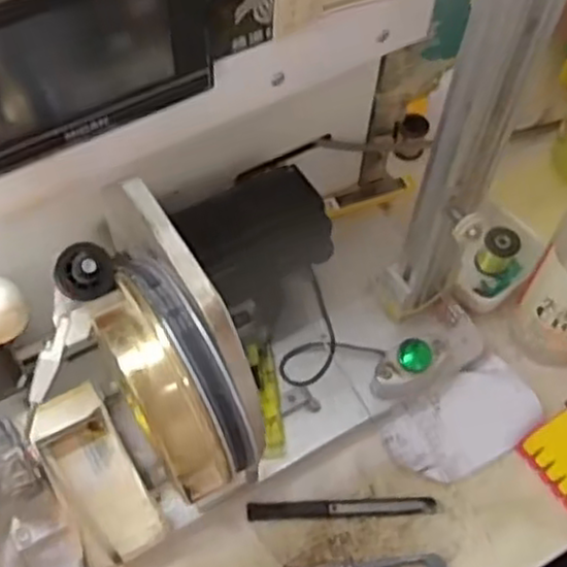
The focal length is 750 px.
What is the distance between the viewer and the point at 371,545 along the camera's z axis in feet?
1.536

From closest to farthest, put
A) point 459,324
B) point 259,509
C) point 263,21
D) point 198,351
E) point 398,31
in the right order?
point 198,351 → point 263,21 → point 398,31 → point 259,509 → point 459,324

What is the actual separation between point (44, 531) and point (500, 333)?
0.342 m

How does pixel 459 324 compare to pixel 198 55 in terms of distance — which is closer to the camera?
pixel 198 55

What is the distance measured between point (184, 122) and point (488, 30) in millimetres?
176

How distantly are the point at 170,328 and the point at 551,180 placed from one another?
424 mm

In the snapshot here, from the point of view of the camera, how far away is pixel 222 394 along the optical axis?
32.4 cm

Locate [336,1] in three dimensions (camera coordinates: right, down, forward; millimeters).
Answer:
(26, -136, 375)

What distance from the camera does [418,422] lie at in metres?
0.510

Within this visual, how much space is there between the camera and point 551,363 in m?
0.532

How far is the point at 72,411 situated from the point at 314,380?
0.160 m

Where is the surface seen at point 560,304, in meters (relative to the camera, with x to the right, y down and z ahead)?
(0.178, 0.014, 0.483)

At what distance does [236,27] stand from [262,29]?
0.049 feet

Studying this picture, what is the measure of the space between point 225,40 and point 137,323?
0.139 m

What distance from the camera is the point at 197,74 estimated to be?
0.359 metres

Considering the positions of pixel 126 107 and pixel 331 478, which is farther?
pixel 331 478

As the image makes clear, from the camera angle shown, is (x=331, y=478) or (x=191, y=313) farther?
(x=331, y=478)

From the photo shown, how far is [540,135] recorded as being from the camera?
0.624m

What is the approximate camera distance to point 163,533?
1.429 ft

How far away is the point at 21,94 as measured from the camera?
0.393m

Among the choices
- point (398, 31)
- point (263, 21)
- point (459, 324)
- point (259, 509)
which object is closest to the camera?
point (263, 21)

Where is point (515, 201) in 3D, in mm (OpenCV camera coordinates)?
(201, -70, 656)

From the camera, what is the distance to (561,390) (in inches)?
21.12
